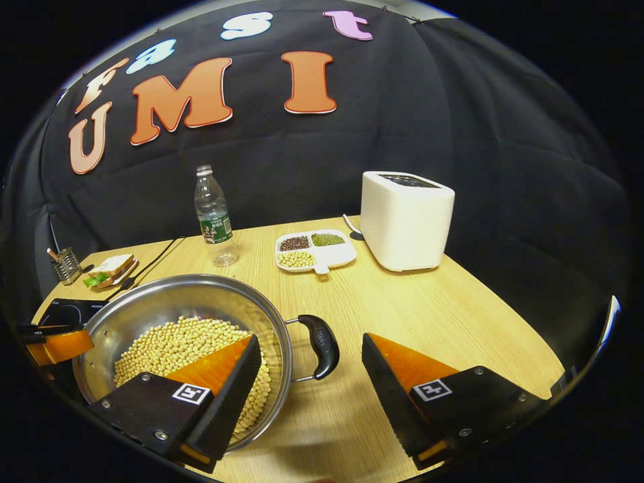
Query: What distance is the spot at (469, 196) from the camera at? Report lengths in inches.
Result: 24.8 inches.
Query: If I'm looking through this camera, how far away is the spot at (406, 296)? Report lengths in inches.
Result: 11.4 inches.
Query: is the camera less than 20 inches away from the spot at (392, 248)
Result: Yes.
